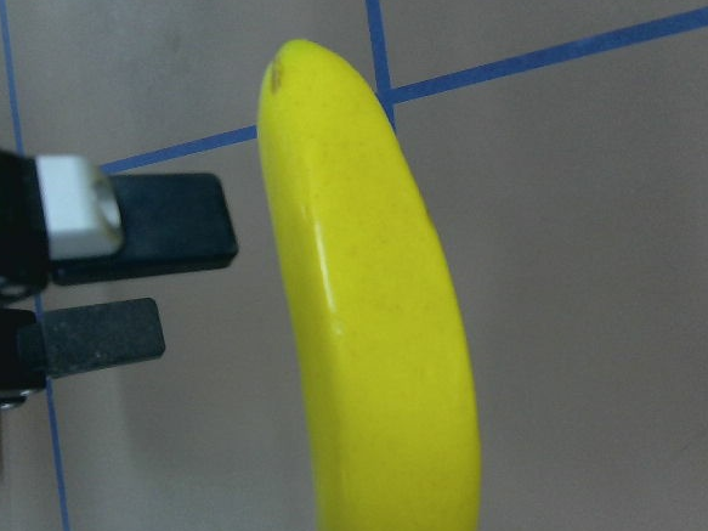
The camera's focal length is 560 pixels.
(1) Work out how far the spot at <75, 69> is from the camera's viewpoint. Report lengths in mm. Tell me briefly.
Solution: 517 millimetres.
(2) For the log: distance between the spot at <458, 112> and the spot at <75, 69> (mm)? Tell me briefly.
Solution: Around 370 millimetres.
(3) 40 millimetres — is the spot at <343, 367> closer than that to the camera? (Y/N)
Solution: N
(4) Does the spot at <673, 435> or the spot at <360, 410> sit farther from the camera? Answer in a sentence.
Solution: That would be the spot at <673, 435>.
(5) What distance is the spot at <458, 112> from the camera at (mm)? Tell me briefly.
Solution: Maybe 364 millimetres.
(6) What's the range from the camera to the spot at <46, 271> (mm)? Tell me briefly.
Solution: About 123 millimetres from the camera.
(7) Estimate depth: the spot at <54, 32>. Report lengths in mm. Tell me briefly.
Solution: 526 millimetres.
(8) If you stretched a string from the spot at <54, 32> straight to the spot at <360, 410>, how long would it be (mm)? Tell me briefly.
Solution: Best guess: 567 millimetres.
